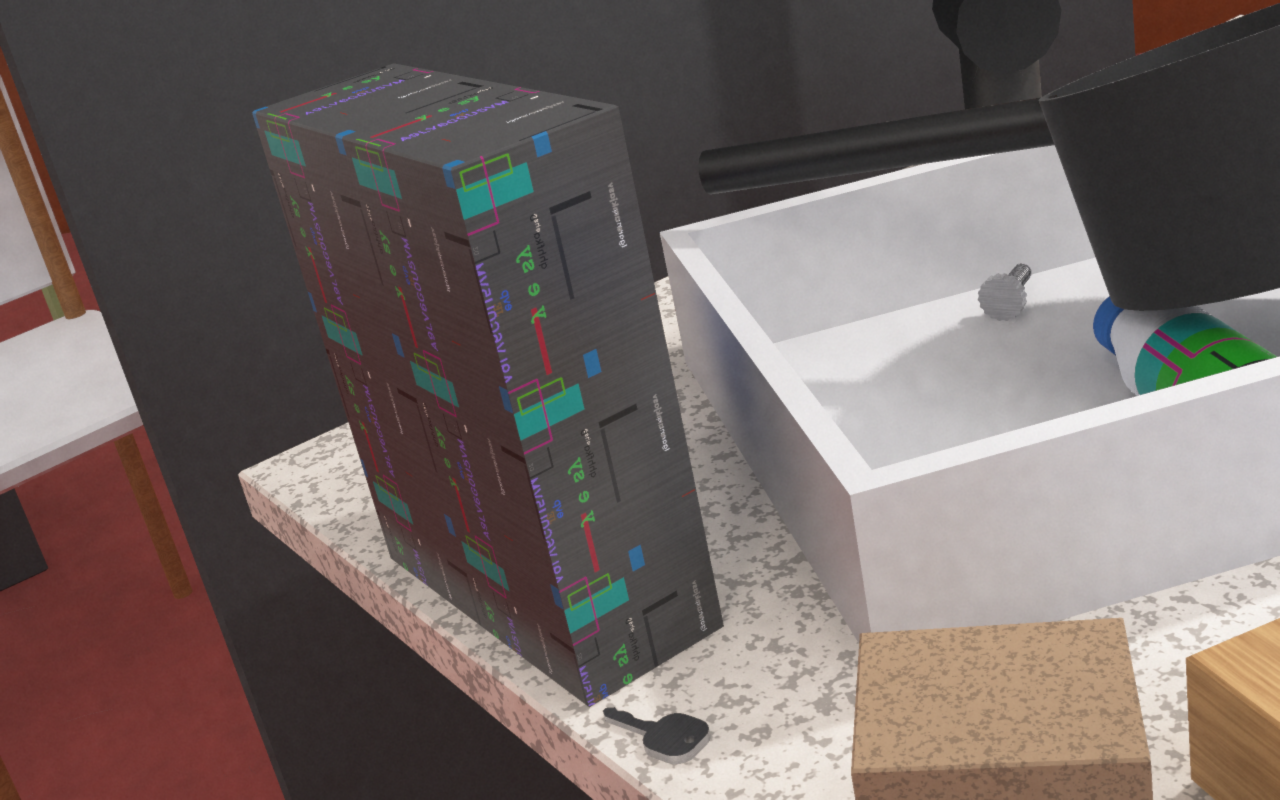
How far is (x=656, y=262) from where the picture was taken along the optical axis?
106.6 centimetres

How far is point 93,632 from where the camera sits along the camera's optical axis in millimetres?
2230

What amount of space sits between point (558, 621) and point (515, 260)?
0.138 m

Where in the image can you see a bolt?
[1005,293]

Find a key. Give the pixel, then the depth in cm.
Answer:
(665, 734), 53.4 cm

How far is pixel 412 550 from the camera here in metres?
0.657

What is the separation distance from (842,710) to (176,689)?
169.4 centimetres

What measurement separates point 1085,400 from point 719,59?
45.6 centimetres

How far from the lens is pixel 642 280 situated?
52.5 centimetres

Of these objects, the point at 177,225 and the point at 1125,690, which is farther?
the point at 177,225

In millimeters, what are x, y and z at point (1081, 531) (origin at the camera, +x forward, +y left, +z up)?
(541, -157, -47)

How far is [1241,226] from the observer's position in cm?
58.5

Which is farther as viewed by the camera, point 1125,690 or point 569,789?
point 569,789

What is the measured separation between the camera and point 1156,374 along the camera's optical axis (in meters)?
0.634

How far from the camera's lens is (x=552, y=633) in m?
0.561

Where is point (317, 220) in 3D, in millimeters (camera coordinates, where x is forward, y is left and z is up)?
(587, 124, 69)

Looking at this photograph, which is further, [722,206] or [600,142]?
[722,206]

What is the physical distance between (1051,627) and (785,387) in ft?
0.622

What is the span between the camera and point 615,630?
55.9cm
